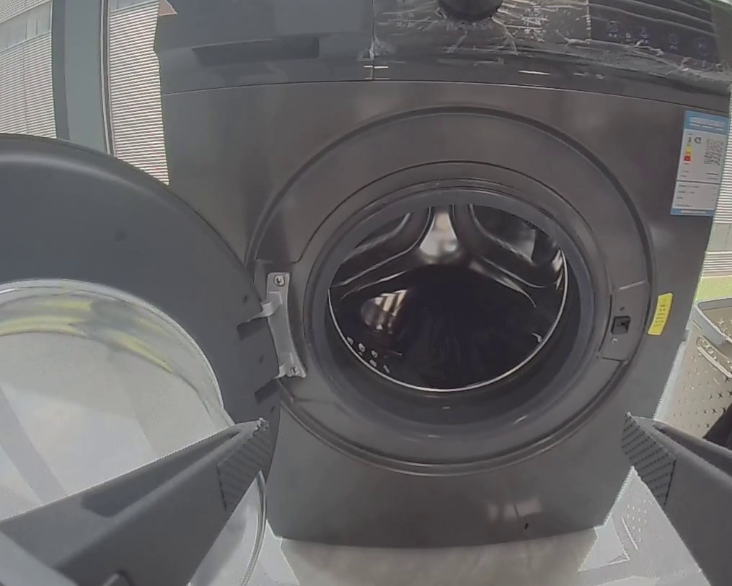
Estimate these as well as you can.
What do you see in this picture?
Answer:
I see a dark grey front-loading washing machine between my gripper fingers, with a light perforated basket partly visible on the right.
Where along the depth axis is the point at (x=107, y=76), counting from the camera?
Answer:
Approximately 95cm
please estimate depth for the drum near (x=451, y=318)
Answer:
Approximately 59cm
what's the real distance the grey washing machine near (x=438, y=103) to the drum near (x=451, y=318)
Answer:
Approximately 37cm
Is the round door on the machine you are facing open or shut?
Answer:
Wide open
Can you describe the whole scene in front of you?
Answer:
A dark grey front-loading appliance stands in front of me, with its round door swung out to the left and a shiny metal drum inside. There are labels on its right side, and part of a light-coloured perforated basket shows at the right edge. My two gripper fingers reach in from the lower corners, and slatted surfaces are visible in the background.
